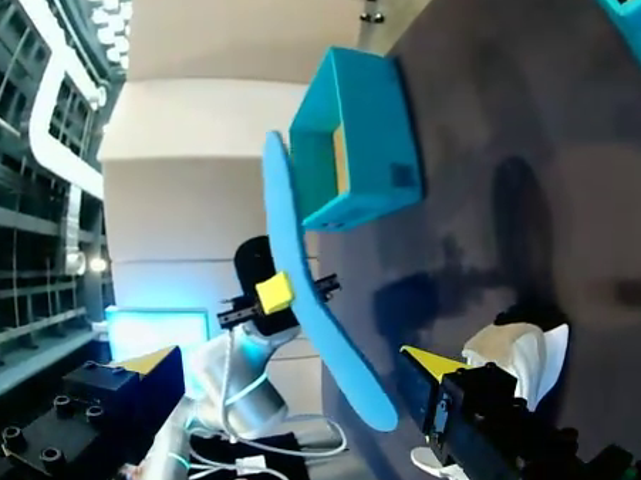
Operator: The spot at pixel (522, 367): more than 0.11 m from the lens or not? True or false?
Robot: True
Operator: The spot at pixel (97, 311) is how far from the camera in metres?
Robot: 5.37 m
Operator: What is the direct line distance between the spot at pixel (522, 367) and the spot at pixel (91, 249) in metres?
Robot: 7.52 m
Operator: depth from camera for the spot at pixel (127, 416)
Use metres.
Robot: 0.06 m
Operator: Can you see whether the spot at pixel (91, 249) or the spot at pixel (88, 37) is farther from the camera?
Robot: The spot at pixel (91, 249)
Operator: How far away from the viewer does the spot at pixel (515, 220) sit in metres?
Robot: 0.31 m
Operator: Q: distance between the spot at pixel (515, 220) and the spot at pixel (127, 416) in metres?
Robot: 0.39 m
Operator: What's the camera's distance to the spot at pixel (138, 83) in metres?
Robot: 1.64 m
